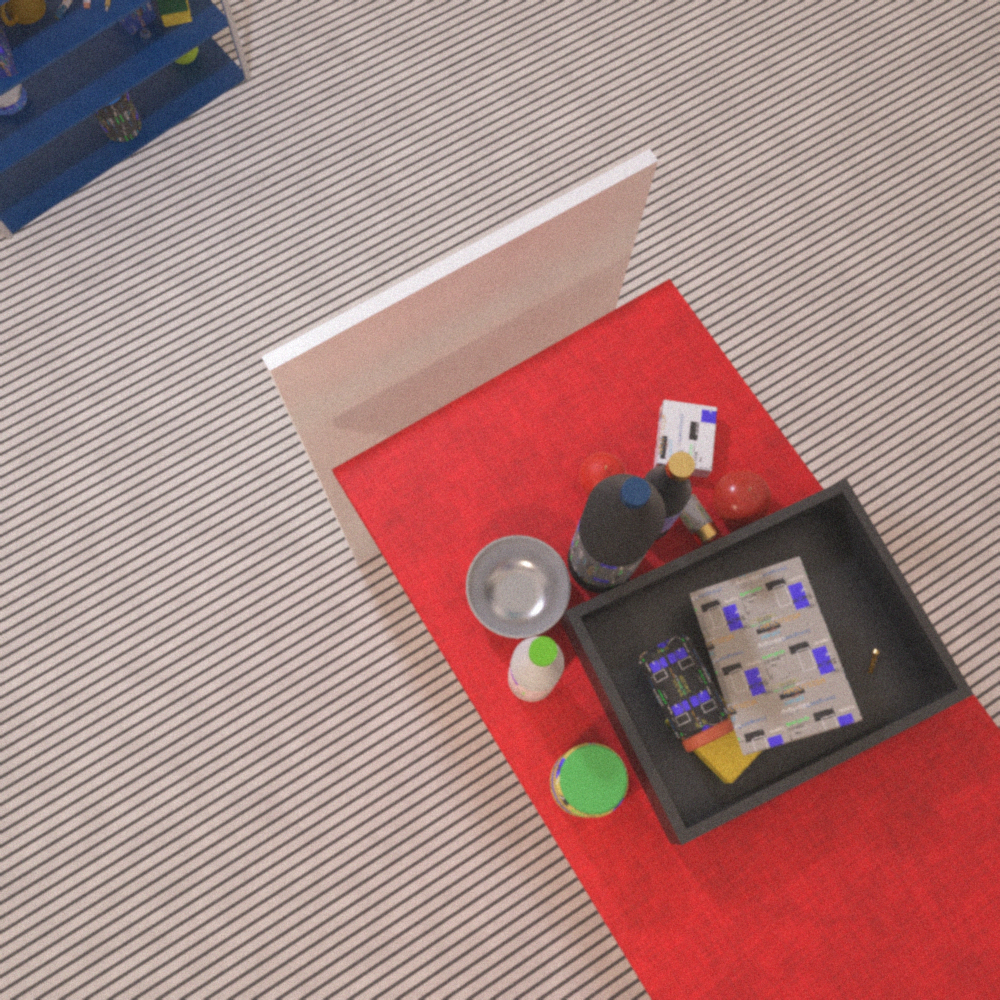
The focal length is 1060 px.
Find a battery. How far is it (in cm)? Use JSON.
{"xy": [698, 521], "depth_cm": 136.7}
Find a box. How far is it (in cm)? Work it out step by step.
Position in the image: (686, 434)
Endpoints: (657, 435), (713, 442)
Size in pixels = √((713 − 657)² + (442 − 435)²) = 56 px
Physical size ≈ 7.5 cm
Distance from the camera = focal length × physical size / size in pixels = 1060 × 7.5 / 56 = 142.0 cm
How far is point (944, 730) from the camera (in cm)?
133.1
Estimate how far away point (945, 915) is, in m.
1.269
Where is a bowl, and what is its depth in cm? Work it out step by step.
Position in the image: (518, 586)
Endpoints: (481, 550), (554, 623)
Size in pixels = √((554 − 481)² + (623 − 550)²) = 103 px
Physical size ≈ 13.0 cm
Distance from the camera = focal length × physical size / size in pixels = 1060 × 13.0 / 103 = 133.8 cm
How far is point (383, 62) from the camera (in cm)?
261.2
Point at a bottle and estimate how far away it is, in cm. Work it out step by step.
Position in the image: (535, 668)
Endpoints: (512, 657), (557, 679)
Size in pixels = √((557 − 512)² + (679 − 657)²) = 50 px
Physical size ≈ 5.6 cm
Distance from the camera = focal length × physical size / size in pixels = 1060 × 5.6 / 50 = 118.7 cm
